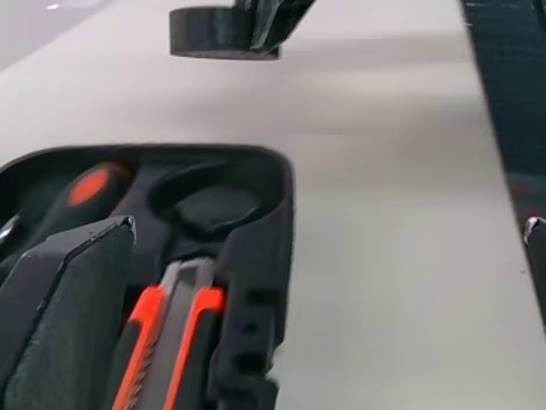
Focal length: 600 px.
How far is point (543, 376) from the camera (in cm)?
18.3
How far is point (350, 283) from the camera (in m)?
0.229
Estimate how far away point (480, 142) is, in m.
0.321
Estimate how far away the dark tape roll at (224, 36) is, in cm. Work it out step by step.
Physical size ≈ 2.5 cm
Endpoints: (224, 8), (224, 59)
Size in pixels = 59 − 8 = 51 px
Distance = focal length × physical size / size in pixels = 600 × 2.5 / 51 = 29.4 cm
